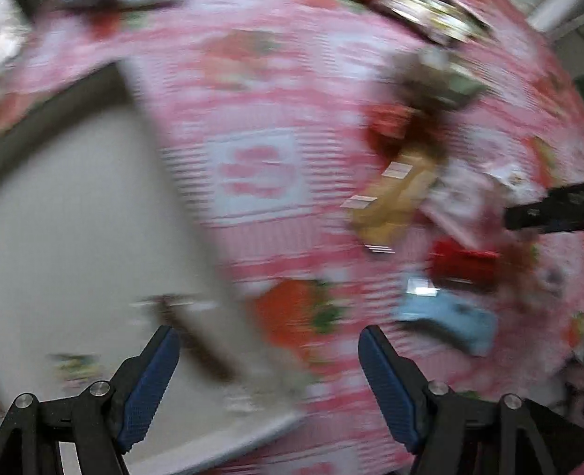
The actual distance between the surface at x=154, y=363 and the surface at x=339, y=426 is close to 15.8 cm.
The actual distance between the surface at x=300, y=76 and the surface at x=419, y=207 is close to 15.0 cm.
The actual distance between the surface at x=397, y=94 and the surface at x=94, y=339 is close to 32.5 cm.
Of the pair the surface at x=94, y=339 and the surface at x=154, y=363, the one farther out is the surface at x=94, y=339.
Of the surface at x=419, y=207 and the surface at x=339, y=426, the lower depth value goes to the surface at x=339, y=426.
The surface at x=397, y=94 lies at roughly 24.1 cm from the camera.
